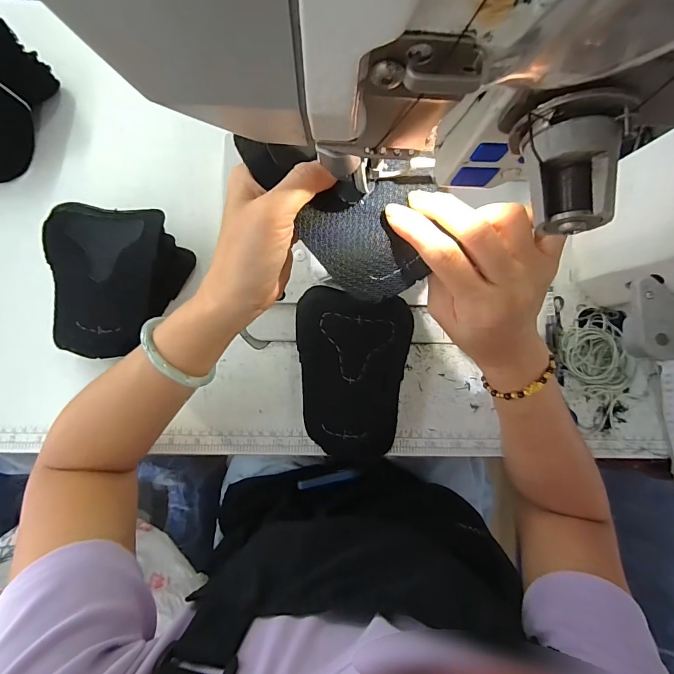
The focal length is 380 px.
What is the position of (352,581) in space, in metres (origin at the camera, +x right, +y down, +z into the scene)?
(0.011, 0.164, 0.256)

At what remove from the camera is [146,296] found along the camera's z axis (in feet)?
1.175

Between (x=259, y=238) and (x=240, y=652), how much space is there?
0.225 meters

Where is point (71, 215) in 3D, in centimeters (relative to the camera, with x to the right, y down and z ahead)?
(-25.0, -11.5, 35.9)

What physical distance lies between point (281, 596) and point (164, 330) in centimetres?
18.7

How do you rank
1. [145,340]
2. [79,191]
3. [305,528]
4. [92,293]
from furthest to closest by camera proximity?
[79,191] > [92,293] > [305,528] > [145,340]

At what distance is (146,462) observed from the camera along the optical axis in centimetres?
54.9

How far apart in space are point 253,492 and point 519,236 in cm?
49.7

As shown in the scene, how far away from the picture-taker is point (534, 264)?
0.699ft

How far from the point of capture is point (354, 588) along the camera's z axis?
251 mm

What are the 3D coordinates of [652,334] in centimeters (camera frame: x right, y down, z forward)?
(26.1, -0.2, 31.4)

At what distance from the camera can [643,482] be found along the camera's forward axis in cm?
62.6

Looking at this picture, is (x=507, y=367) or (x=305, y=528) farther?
(x=305, y=528)

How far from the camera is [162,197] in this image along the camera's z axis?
452 millimetres

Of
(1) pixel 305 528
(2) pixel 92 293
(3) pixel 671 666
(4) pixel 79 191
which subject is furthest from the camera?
(3) pixel 671 666

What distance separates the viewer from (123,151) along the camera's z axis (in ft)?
1.403

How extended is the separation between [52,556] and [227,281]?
0.200 meters

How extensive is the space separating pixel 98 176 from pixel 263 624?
471mm

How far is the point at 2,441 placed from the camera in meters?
0.376

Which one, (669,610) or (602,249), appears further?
(669,610)

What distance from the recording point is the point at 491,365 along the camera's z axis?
26.6cm

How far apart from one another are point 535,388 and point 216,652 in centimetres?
25.2

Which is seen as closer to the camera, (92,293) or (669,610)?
(92,293)
